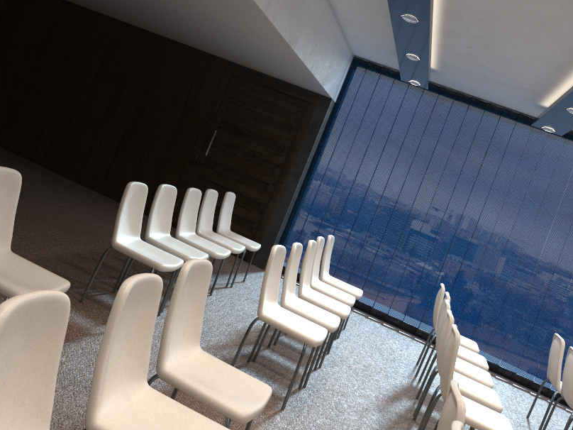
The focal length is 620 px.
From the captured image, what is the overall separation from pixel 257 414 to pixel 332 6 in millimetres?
4701

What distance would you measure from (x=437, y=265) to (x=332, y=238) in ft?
6.40

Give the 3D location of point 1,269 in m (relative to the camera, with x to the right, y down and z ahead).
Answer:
(-1.40, 0.27, 3.09)

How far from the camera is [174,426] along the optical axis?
2347 millimetres

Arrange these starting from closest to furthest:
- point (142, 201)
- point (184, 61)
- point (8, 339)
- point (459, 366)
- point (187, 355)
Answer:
point (8, 339) < point (187, 355) < point (142, 201) < point (459, 366) < point (184, 61)

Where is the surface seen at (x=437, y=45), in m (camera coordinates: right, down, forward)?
(1.56, -1.74, 6.27)

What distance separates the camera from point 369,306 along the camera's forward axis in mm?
8398

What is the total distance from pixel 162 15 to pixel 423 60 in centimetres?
295

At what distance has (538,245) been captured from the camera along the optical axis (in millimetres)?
7956

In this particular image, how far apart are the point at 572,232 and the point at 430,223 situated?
5.55ft

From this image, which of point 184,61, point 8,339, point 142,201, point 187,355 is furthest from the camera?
point 184,61

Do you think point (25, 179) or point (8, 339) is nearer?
point (8, 339)

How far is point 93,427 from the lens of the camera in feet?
6.90

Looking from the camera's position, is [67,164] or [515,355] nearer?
[515,355]

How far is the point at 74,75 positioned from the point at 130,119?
1.18 m

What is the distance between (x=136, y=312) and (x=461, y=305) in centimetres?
645

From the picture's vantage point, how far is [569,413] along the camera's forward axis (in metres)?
7.68

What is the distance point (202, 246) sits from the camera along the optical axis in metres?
5.65

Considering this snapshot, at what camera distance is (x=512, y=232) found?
26.2ft

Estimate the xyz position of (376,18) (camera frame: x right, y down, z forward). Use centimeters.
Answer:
(92, -199, 613)

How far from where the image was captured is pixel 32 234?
18.3 feet

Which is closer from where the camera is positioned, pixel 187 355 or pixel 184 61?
pixel 187 355

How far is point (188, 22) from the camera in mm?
6544
